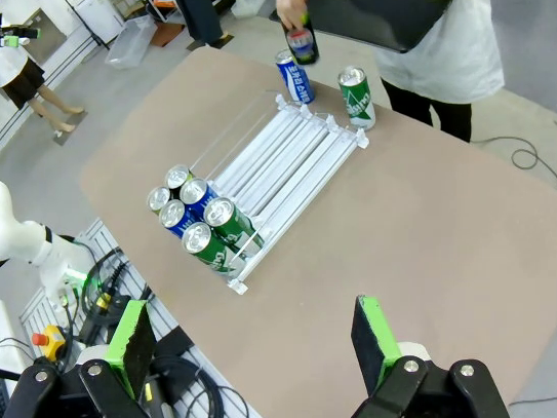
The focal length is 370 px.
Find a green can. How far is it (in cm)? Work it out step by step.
Pixel: (230, 223)
Edge pixels: (222, 238), (244, 216)
Size in the image = √((244 - 222)² + (238 - 216)²) = 31 px
Actual size ≈ 5.4 cm
Depth = focal length × actual size / size in the image = 370 × 5.4 / 31 = 64.5 cm
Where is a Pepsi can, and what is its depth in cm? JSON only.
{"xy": [295, 79], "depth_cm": 74.5}
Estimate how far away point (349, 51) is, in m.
2.161
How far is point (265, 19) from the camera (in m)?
2.809
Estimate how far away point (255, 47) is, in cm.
260.9
